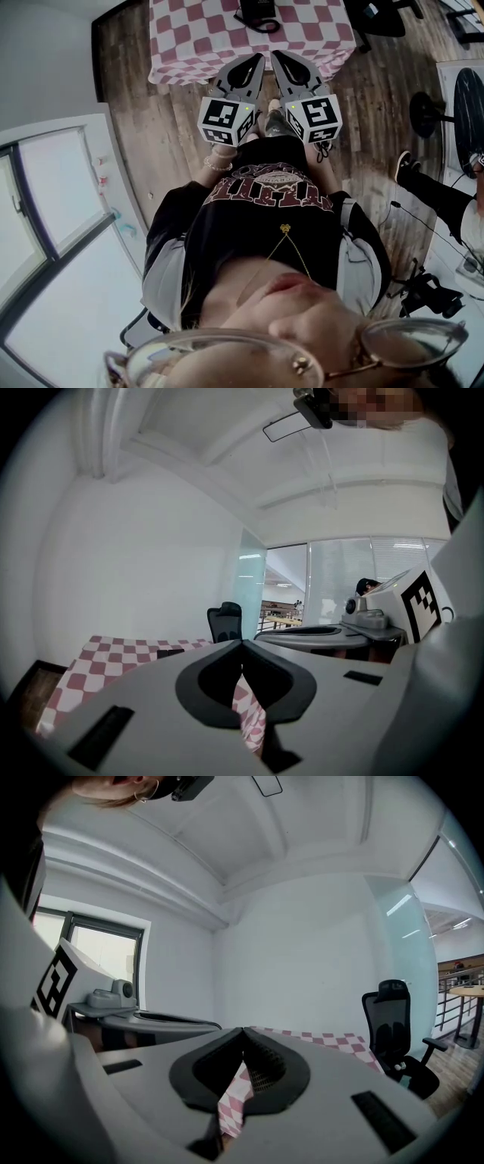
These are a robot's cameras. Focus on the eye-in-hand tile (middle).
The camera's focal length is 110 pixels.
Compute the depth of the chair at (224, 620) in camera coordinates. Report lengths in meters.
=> 1.32 m
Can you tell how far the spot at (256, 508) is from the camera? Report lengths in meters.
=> 2.62 m
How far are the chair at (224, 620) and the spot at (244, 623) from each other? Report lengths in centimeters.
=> 85 cm
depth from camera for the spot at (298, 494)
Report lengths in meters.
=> 2.06 m
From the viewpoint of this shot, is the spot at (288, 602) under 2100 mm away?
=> no
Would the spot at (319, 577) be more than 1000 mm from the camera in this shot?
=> yes
